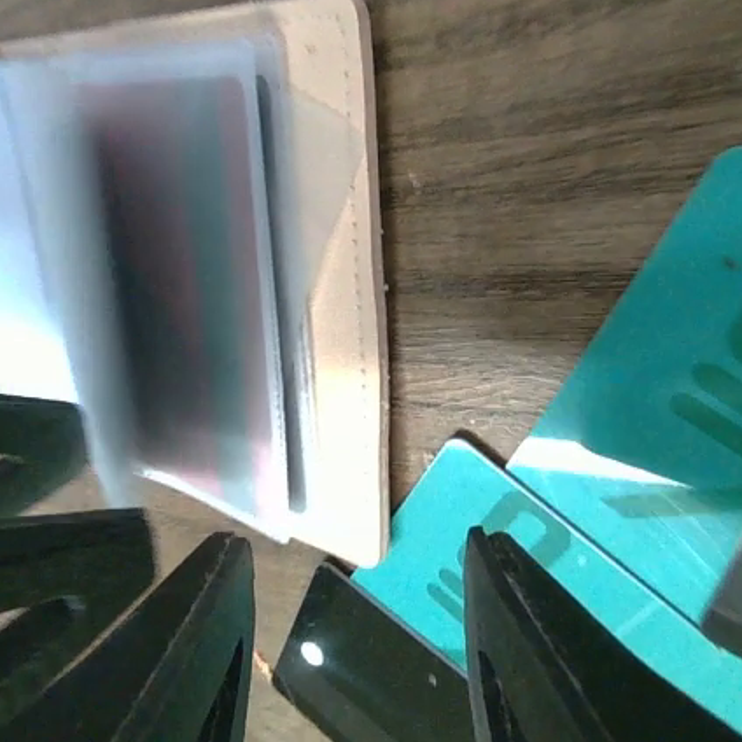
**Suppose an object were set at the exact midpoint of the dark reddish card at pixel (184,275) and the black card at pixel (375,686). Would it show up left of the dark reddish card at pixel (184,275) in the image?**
No.

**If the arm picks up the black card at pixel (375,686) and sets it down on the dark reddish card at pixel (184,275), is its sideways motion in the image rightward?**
No.

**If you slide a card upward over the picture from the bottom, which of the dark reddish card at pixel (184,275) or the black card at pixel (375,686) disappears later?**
The dark reddish card.

